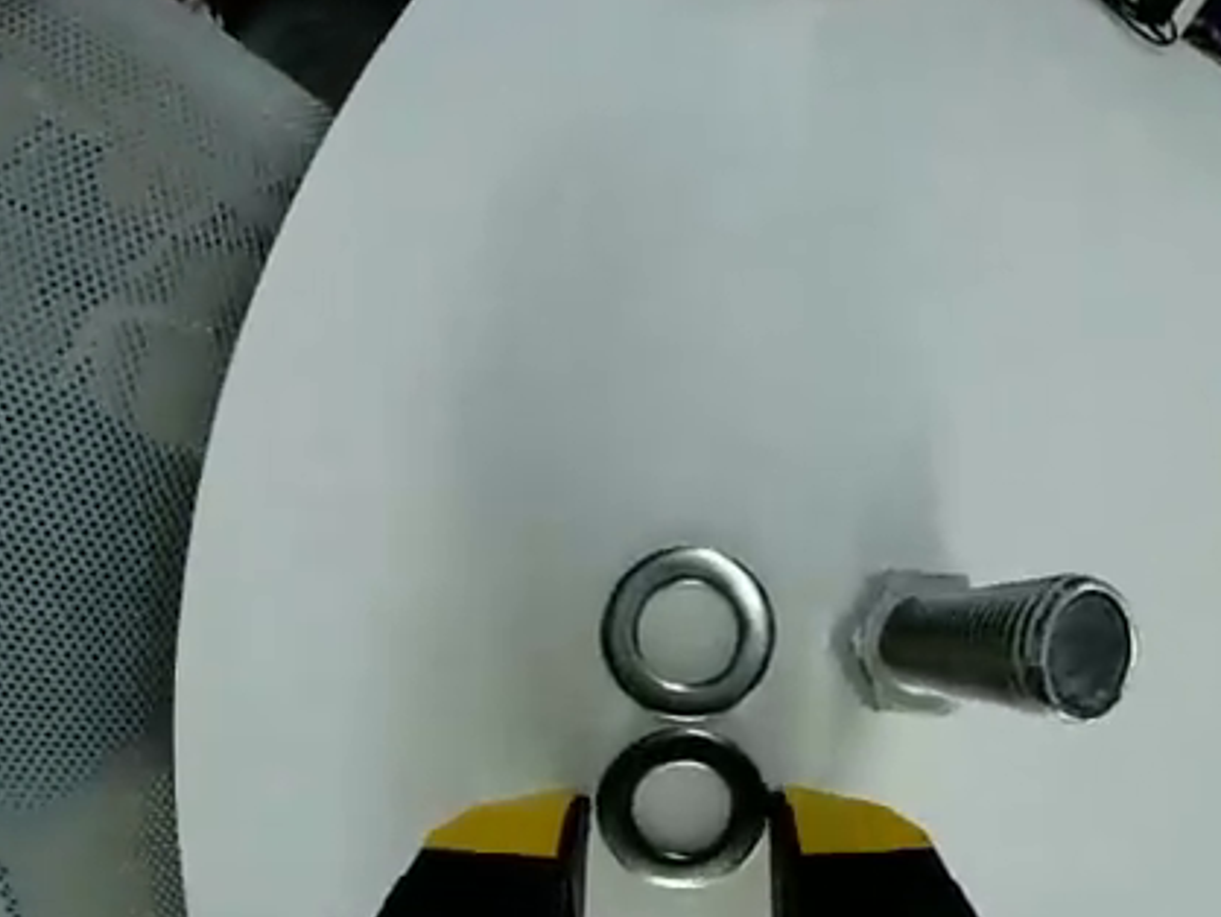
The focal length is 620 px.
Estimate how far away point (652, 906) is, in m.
0.126
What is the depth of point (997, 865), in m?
0.125
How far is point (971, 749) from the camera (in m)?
0.130
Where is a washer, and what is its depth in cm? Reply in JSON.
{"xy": [690, 562], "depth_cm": 13.7}
